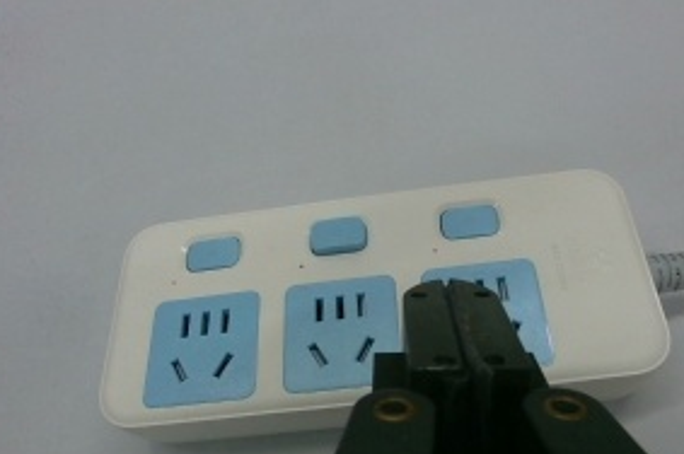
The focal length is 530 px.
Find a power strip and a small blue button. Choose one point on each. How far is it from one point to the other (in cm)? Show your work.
Power strip: at (254, 319), depth: about 15.9 cm
Small blue button: at (337, 235), depth: about 16.7 cm
Offset across the image: about 3.6 cm
Depth offset = 16.7 - 15.9 = 0.8 cm
Distance = sqrt(offset across the image^2 + depth offset^2) = sqrt(3.6^2 + 0.8^2) = 3.7 cm
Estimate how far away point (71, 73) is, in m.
0.264
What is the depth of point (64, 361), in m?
0.192
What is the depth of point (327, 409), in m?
0.147
